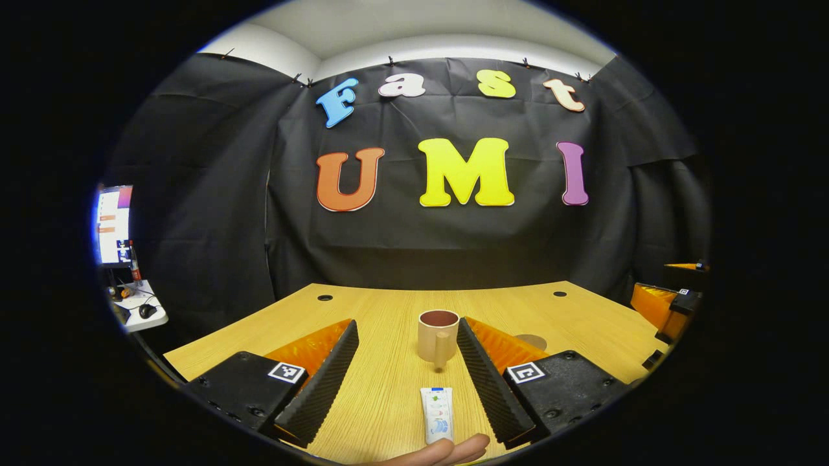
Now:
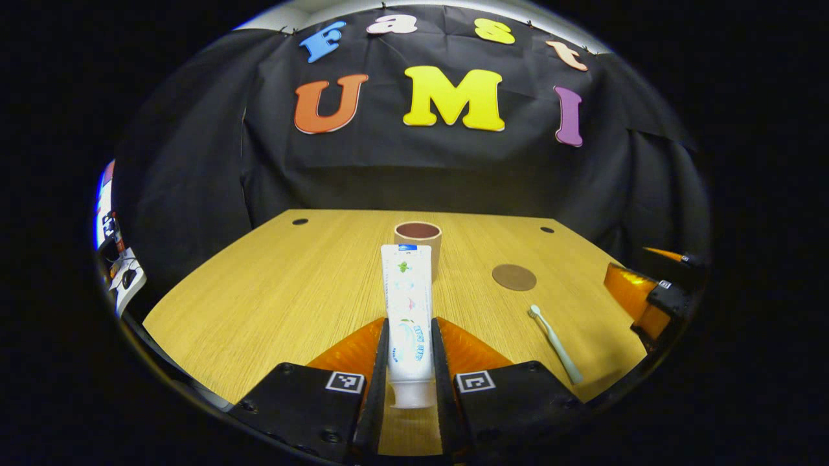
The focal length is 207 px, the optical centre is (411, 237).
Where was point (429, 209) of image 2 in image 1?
[447, 288]
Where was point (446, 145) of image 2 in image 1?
[461, 226]
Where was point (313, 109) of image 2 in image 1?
[334, 184]
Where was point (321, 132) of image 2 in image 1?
[343, 210]
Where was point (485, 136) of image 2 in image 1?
[496, 212]
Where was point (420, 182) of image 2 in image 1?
[438, 262]
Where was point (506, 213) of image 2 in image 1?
[522, 283]
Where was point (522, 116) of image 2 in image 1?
[529, 185]
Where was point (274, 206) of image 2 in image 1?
[299, 279]
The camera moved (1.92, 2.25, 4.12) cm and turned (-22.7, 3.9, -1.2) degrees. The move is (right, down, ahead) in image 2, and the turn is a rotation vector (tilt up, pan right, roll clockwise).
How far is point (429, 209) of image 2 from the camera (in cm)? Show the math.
Same point in image 1: (447, 288)
Lens distortion: too large to triangulate
Depth ≈ 70.8 cm
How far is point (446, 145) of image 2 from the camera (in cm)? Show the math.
Same point in image 1: (461, 226)
Lens distortion: too large to triangulate
Depth ≈ 60.6 cm
